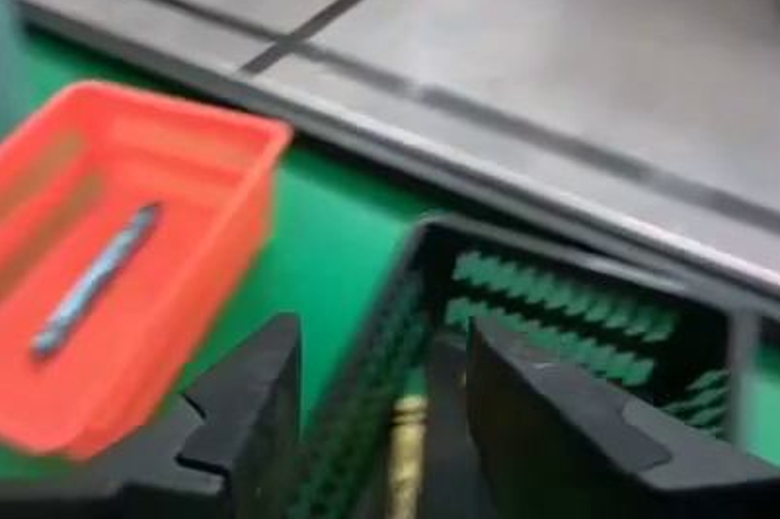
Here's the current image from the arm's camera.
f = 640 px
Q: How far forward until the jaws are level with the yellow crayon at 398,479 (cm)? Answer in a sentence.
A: The approach depth from the fingertips to the yellow crayon at 398,479 is about 7.7 centimetres.
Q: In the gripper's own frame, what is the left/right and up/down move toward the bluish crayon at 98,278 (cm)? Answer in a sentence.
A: To line the gripper up with the bluish crayon at 98,278 in its own frame, it should move 11.7 centimetres left and 5.8 centimetres down.
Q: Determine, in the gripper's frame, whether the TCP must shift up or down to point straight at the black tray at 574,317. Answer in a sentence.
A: In the end effector's frame, the vertical direction toward the black tray at 574,317 is down.
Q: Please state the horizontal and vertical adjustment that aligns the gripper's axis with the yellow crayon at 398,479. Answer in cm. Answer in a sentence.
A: The planar move that aligns the end effector with the yellow crayon at 398,479 is 1.0 centimetres right and 9.6 centimetres down.
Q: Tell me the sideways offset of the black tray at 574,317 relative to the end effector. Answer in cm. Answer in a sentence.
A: Measured left/right from the fingertips, the black tray at 574,317 sits 7.5 centimetres right.
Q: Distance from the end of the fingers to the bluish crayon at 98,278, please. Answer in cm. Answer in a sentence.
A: The separation between the fingertips and the bluish crayon at 98,278 measures 20.7 centimetres.
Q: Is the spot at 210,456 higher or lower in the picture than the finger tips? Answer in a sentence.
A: In the picture, the spot at 210,456 appears lower than the finger tips.
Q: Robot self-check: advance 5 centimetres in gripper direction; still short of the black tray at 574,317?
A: Yes
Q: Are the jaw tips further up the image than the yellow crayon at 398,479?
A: Yes.
